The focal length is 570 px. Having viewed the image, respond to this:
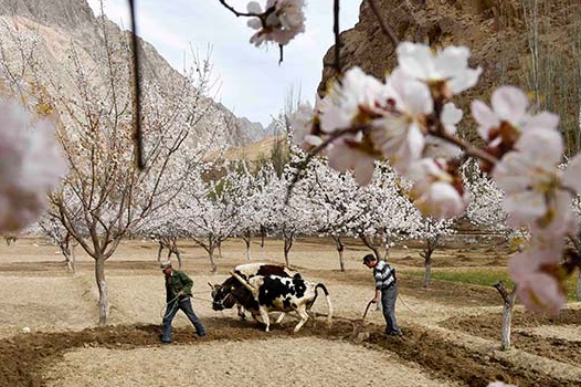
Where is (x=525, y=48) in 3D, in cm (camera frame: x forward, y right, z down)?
(4060, 1621, -996)

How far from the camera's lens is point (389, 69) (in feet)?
3.05

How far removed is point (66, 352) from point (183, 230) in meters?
16.7

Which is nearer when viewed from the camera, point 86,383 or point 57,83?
point 86,383

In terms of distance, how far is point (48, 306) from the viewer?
12.5 meters

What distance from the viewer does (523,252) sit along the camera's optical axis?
681 mm

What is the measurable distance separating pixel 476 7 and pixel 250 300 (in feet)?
147

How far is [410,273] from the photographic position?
59.5 ft

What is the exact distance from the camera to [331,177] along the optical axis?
19402 millimetres

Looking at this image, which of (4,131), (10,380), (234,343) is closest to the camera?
(4,131)

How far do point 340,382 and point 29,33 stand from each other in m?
8.47

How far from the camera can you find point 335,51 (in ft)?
3.51

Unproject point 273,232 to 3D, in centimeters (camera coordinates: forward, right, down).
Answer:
(2977, -90, 207)

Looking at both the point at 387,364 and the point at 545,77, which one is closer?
the point at 387,364

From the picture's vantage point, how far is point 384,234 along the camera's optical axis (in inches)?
550

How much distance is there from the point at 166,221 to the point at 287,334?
464 inches

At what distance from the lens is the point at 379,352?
8.10m

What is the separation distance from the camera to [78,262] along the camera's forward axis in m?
25.3

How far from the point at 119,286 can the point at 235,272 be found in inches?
245

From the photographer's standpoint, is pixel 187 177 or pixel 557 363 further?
pixel 187 177

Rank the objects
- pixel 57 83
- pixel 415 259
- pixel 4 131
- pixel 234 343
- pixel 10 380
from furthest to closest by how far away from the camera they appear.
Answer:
pixel 415 259 → pixel 57 83 → pixel 234 343 → pixel 10 380 → pixel 4 131

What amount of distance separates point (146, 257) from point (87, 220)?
18871mm

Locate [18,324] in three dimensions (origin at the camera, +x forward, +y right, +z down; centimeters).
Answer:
(1031, -497, 240)
